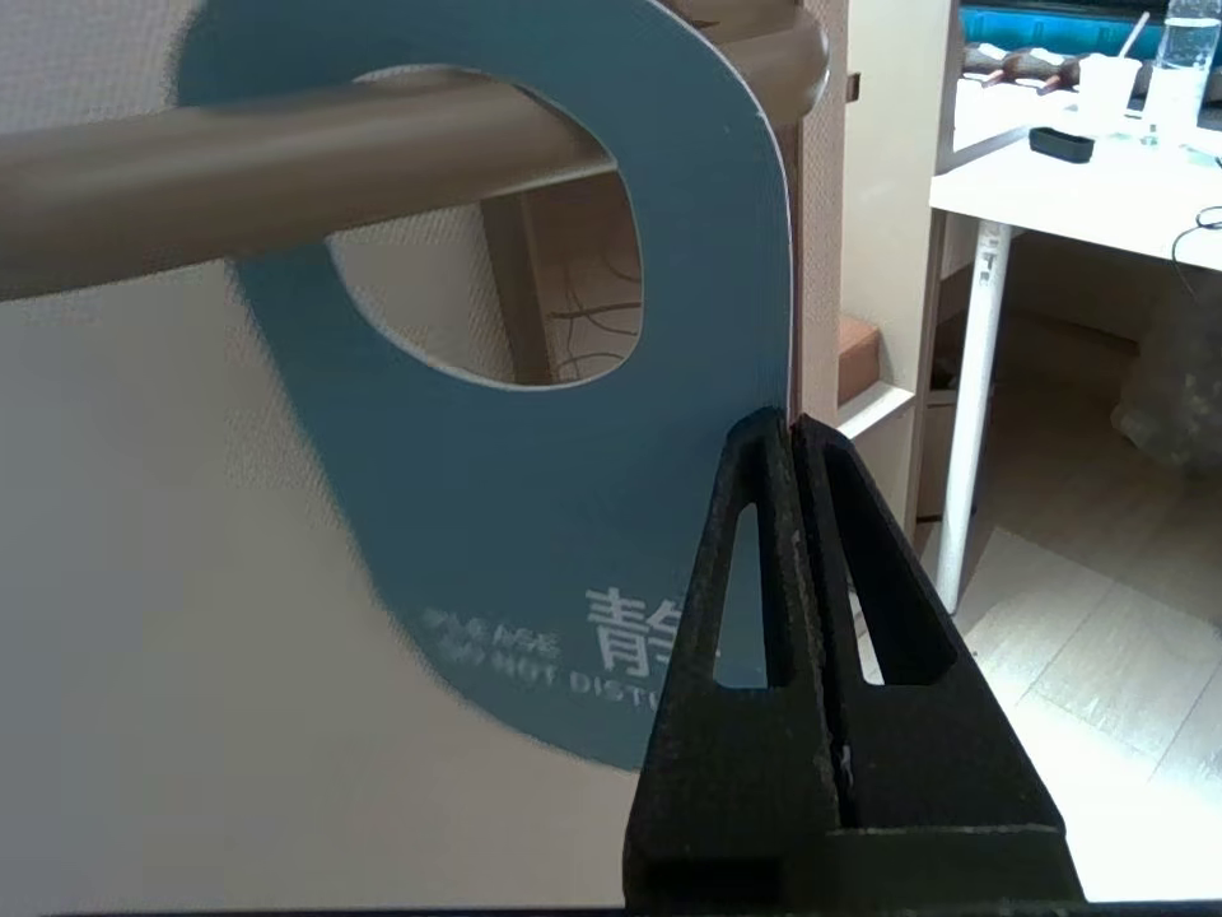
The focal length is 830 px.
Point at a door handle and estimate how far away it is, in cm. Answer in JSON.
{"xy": [217, 164], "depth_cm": 9.2}
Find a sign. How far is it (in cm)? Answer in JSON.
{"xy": [509, 510], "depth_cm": 16.9}
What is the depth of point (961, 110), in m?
1.161
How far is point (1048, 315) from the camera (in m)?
2.219
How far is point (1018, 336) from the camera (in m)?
2.128
